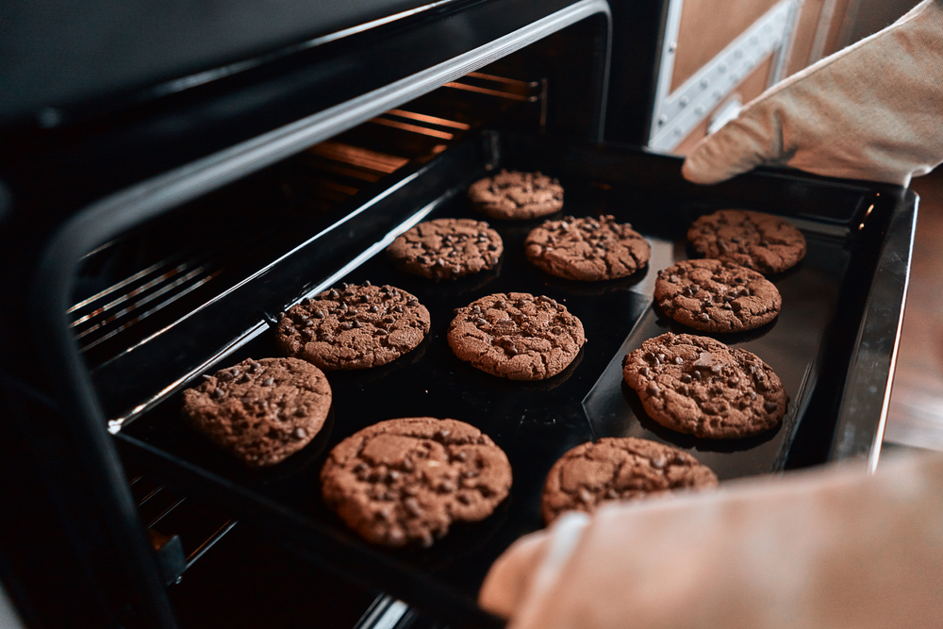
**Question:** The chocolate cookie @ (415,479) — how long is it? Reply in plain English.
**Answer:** It comes to about 8.3 cm.

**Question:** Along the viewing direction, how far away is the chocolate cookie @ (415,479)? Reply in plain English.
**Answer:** About 35.7 cm.

